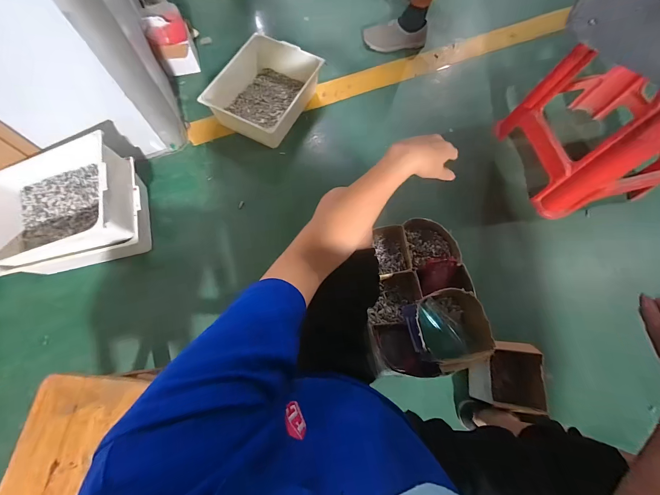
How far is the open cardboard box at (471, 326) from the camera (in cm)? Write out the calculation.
Endpoints: (446, 288), (469, 366)
Physical size ≈ 18.2 cm
Apparent size = √((469 − 446)² + (366 − 288)²) = 81 px
Focal length ≈ 290 px
Distance = focal length × physical size ÷ apparent size = 290 × 18.2 ÷ 81 = 65.2 cm
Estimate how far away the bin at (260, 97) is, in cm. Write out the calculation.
Endpoints: (293, 44), (232, 130)
Physical size ≈ 37.5 cm
Apparent size = √((293 − 232)² + (130 − 44)²) = 105 px
Distance = focal length × physical size ÷ apparent size = 290 × 37.5 ÷ 105 = 103.6 cm
